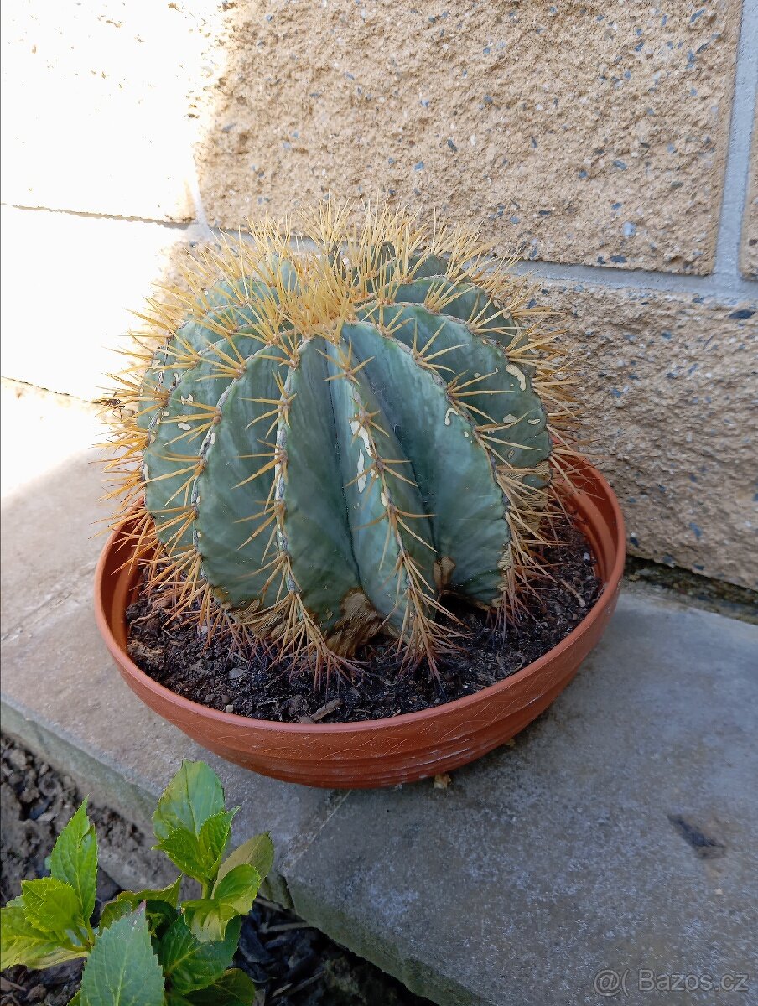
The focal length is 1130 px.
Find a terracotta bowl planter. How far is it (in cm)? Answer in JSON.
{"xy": [397, 733], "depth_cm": 65.0}
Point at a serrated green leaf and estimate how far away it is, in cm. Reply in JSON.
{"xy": [78, 859], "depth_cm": 64.1}
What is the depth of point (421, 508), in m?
0.662
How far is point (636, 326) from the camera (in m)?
0.821
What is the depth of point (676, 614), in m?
0.892
